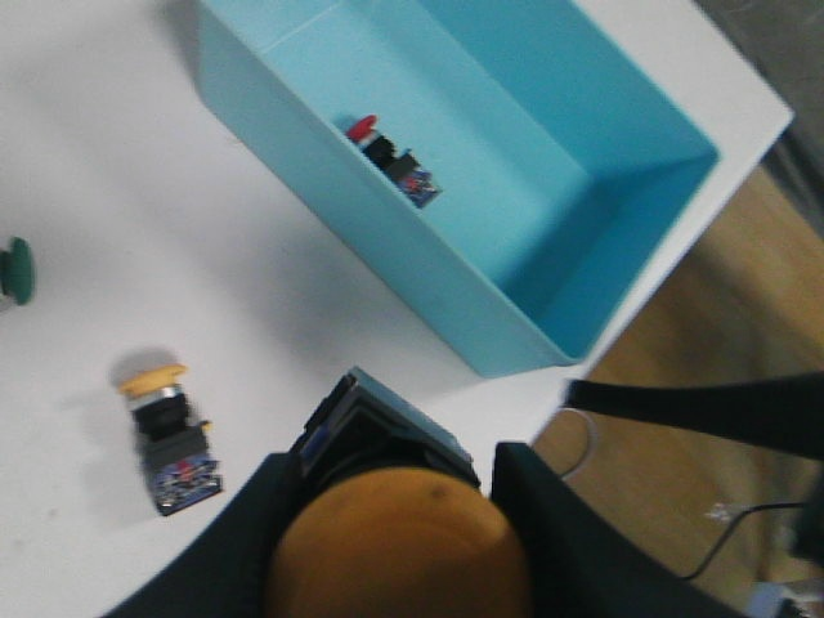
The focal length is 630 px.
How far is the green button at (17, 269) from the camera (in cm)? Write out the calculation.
True size ≈ 3.5 cm
Edges: (17, 238), (17, 303)
Size in pixels = 303 - 238 = 65 px
Distance from the camera = focal length · true size / size in pixels = 630 · 3.5 / 65 = 33.9 cm
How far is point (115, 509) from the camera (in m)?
0.35
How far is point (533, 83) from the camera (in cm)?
53.0
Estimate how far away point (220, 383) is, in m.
0.39
